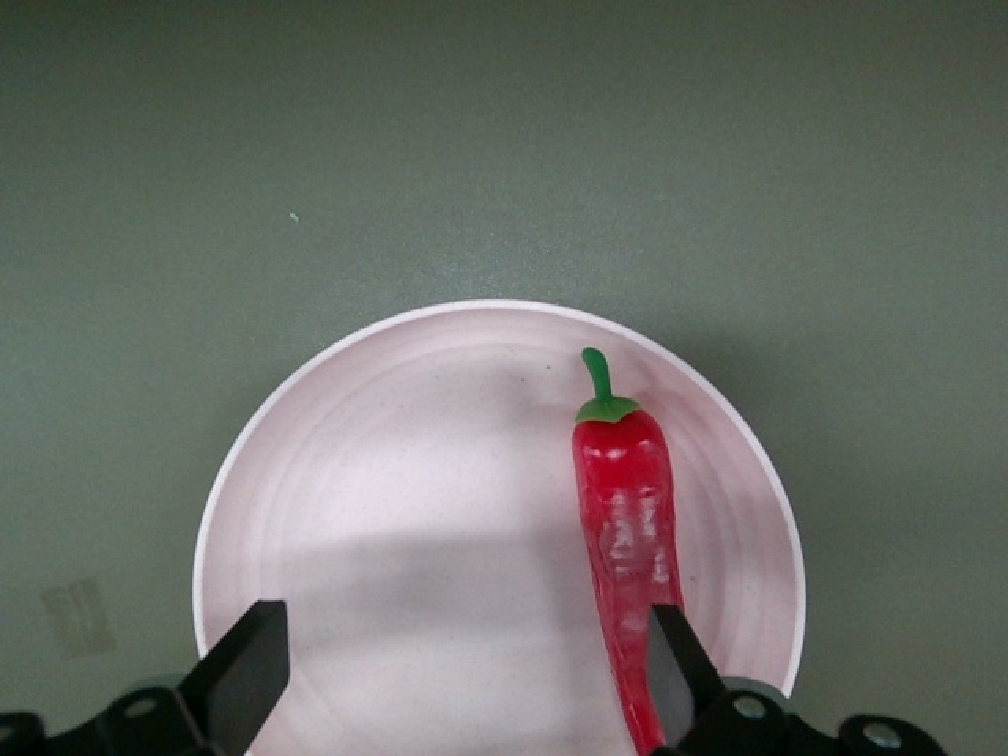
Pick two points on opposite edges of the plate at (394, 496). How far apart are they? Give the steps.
Real span ≈ 18.8 cm
Edge pixels: (200, 528), (794, 528)
Span in the image = 794 - 200 = 594 px
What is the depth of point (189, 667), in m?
0.229
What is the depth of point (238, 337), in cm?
22.1
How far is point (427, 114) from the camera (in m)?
0.213
